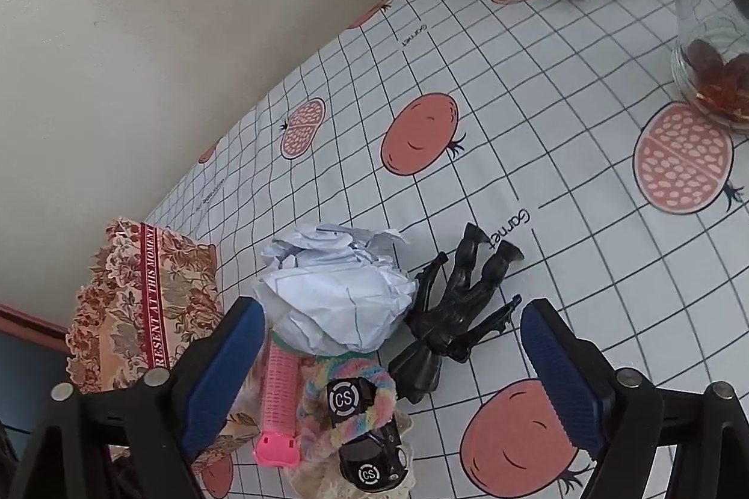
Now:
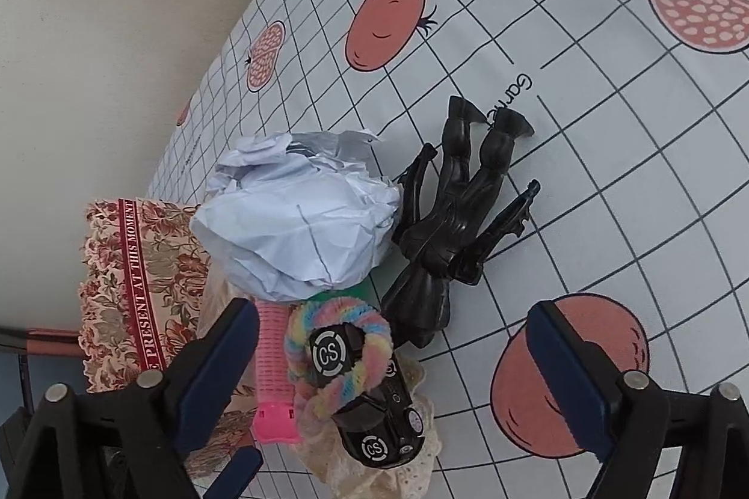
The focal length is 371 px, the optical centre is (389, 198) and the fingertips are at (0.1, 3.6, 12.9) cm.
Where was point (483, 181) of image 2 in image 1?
[481, 289]
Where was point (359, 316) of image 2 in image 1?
[374, 374]
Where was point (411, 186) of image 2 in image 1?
[425, 283]
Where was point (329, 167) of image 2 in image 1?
[367, 259]
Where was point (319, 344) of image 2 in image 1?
[336, 390]
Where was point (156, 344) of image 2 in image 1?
[165, 364]
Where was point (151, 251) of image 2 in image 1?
[168, 279]
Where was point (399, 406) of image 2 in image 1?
[392, 444]
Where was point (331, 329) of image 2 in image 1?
[348, 380]
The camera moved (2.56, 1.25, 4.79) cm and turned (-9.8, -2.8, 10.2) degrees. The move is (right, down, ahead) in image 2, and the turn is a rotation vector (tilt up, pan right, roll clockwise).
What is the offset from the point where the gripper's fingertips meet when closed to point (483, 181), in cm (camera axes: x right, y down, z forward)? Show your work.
Match in image 1: (481, 289)
Lens distortion: too large to triangulate
Depth: about 13.5 cm
Right of the camera = (x - centre x) * depth / focal length = (483 - 389) * 13.5 / 371 = 3.4 cm
Down from the camera = (y - centre y) * depth / focal length = (181 - 198) * 13.5 / 371 = -0.6 cm
Offset = (right, down, depth) - fingertips = (3.4, -0.6, 13.5) - (0.1, 3.6, 12.9) = (3.3, -4.2, 0.6) cm
Would the fingertips close on that exact spot? no
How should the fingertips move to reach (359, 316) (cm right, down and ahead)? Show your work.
Match in image 1: (374, 374)
Lens distortion: small
Without the rotation = (374, 374) rotated by (9.8, 2.8, -10.2) degrees = (417, 300)
Shift in x = 417 - 359 = 58 px
Pixels from centre = 417 - 389 = 28 px
Depth = (focal length * move right - pixels from centre * move ahead) / shift = (371 * 2.56 - 28 * 4.79) / 58 = (949.76 - 134.12) / 58 = 815.64 / 58 = 14.1 cm
Right of the camera: about -1.2 cm
Down from the camera: about 4.7 cm
Offset = (right, down, depth) - fingertips = (-1.2, 4.7, 14.1) - (0.1, 3.6, 12.9) = (-1.3, 1.1, 1.2) cm
Would the fingertips close on that exact spot? maybe
